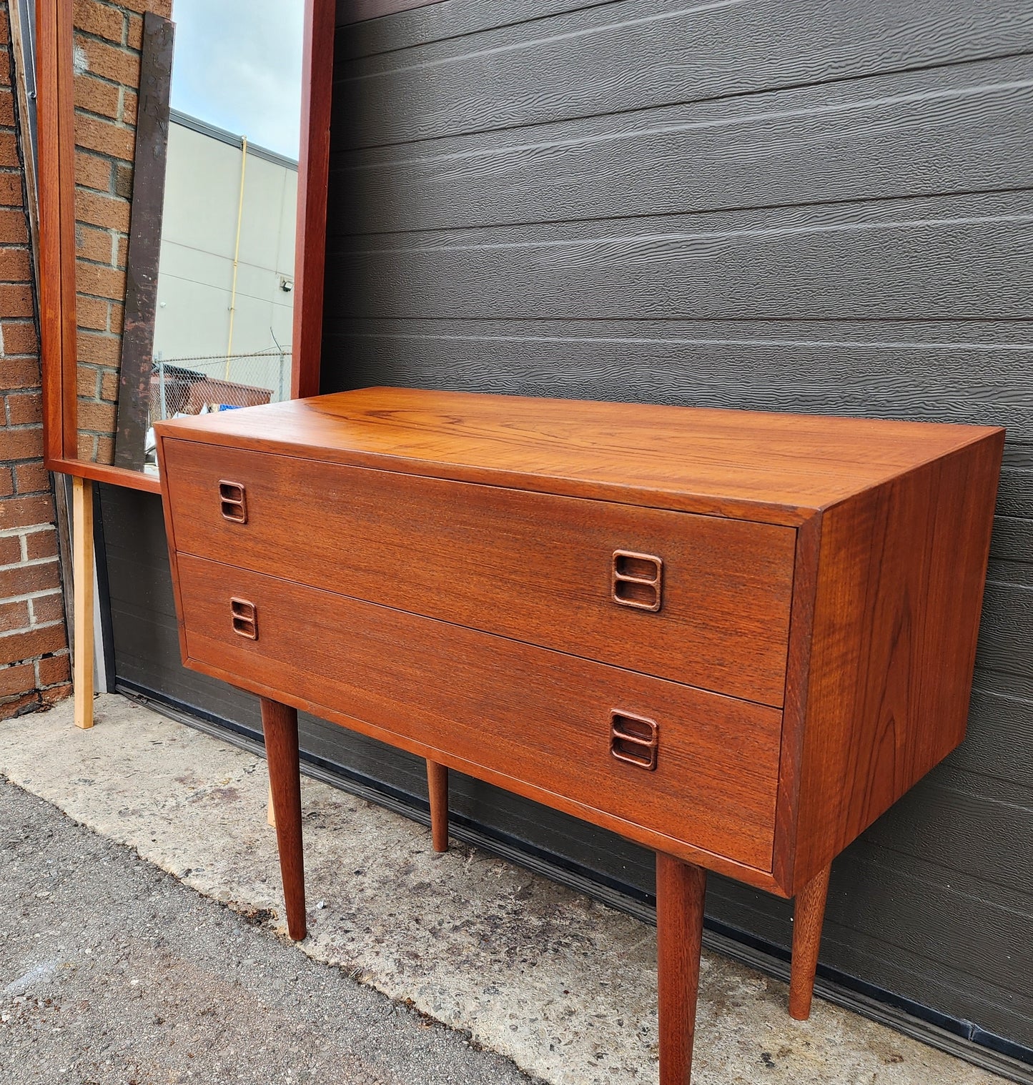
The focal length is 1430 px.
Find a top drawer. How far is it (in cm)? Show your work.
Pixel: (506, 561)
Endpoints: (167, 492), (788, 622)
Span in the image = sqrt((788 - 167)^2 + (622 - 492)^2) = 634 px
Physical span ≈ 72.5 cm
Depth = focal length * physical span / span in the image = 1430 * 72.5 / 634 = 163.5 cm
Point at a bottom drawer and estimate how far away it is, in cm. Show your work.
Pixel: (502, 706)
Endpoints: (181, 598), (771, 798)
Span in the image = sqrt((771 - 181)^2 + (798 - 598)^2) = 623 px
Physical span ≈ 73.5 cm
Depth = focal length * physical span / span in the image = 1430 * 73.5 / 623 = 168.7 cm
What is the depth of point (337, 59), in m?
2.425
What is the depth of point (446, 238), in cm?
232.7
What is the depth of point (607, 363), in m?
2.166
